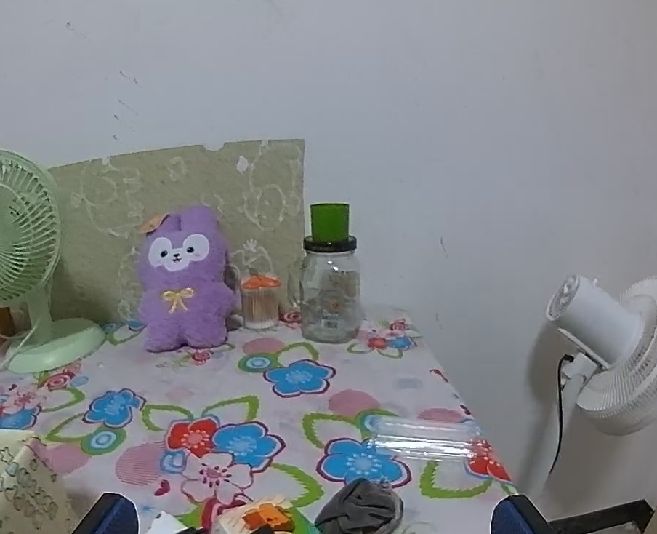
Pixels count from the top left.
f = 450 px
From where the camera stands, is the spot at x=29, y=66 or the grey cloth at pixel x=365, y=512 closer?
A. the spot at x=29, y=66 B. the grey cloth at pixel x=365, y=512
B
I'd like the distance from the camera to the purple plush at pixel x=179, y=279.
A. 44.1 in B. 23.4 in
B
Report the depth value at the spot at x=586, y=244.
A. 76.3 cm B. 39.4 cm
A
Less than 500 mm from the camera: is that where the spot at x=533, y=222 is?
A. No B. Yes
A
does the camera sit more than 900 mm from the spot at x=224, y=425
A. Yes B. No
B
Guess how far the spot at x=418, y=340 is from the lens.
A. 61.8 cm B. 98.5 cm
A
